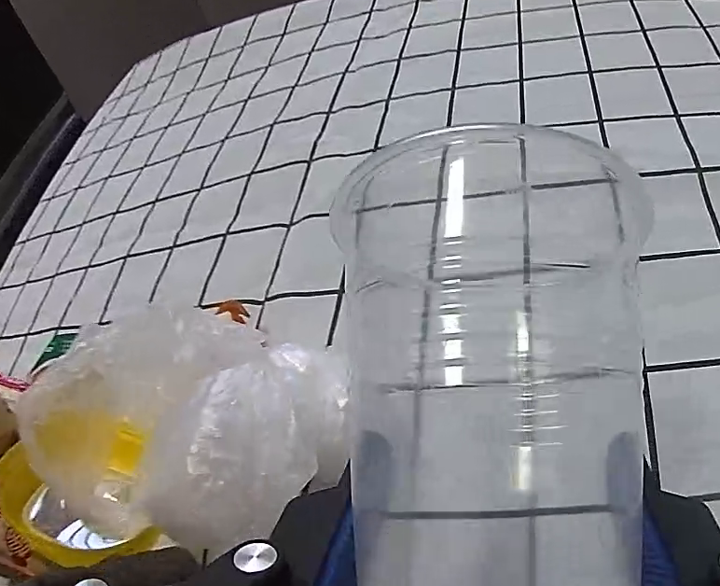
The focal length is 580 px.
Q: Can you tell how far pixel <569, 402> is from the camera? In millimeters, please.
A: 86 mm
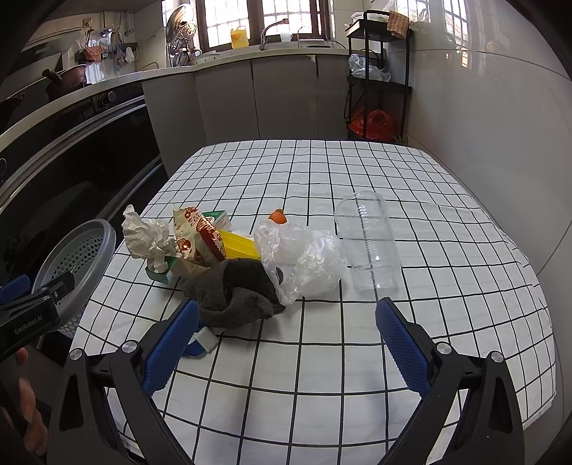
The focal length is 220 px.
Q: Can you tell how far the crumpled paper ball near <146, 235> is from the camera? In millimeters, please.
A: 191 mm
